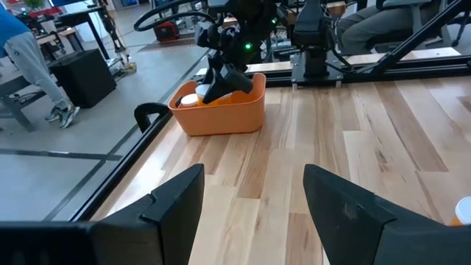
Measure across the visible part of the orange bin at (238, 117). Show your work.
Real size: about 18.5 cm
Opposite edges: (172, 112), (263, 101)
Size in pixels = sqrt((263 - 172)^2 + (112 - 101)^2) = 92 px
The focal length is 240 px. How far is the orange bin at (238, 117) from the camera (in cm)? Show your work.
Distance from the camera = focal length * real size / size in pixels = 240 * 18.5 / 92 = 48.3 cm
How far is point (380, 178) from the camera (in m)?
0.348
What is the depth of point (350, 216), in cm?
7.1
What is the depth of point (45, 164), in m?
2.090
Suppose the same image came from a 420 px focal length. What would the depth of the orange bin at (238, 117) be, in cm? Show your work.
Distance from the camera = focal length * real size / size in pixels = 420 * 18.5 / 92 = 84.5 cm
